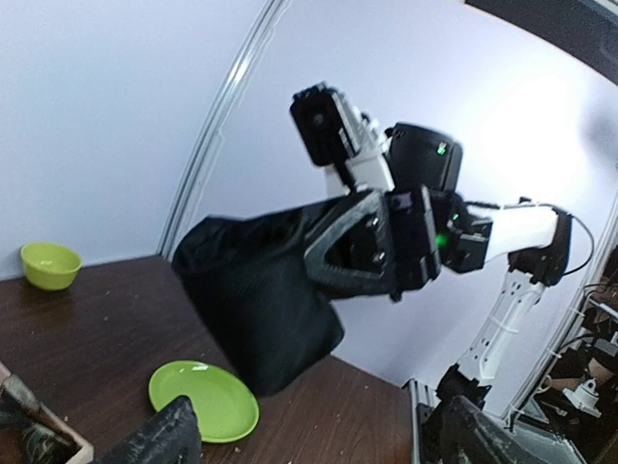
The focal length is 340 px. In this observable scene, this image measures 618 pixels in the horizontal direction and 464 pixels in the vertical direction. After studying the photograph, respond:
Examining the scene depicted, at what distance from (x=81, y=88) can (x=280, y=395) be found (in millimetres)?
612

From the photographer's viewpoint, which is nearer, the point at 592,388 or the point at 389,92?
the point at 389,92

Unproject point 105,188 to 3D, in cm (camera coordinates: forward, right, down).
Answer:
(59.5, -41.4, -9.2)

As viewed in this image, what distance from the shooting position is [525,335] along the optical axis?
653 millimetres

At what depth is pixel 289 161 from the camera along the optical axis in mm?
800

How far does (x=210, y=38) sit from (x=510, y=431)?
1.180 meters

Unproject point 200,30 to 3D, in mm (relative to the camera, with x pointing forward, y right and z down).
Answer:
(638, -244, -453)

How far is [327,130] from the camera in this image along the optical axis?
0.695ft

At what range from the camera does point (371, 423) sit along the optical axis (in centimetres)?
50.5

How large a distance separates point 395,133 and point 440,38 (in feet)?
2.004

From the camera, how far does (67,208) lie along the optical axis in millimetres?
516

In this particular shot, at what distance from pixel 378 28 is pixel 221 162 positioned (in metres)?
0.529

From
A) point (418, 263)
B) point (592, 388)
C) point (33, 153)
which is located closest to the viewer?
point (418, 263)

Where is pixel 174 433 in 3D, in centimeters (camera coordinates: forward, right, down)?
(7.3, -3.6, 5.2)

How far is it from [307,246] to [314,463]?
1.213 ft

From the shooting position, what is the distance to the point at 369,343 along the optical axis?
0.745 meters

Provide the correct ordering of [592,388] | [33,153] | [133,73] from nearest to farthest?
[33,153], [133,73], [592,388]

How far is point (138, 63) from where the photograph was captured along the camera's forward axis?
53.4cm

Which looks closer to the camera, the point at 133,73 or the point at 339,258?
the point at 339,258

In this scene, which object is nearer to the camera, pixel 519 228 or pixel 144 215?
pixel 519 228

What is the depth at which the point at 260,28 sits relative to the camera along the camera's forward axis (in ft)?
2.604

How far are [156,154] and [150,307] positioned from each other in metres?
0.352

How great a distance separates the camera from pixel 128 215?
69.2 cm
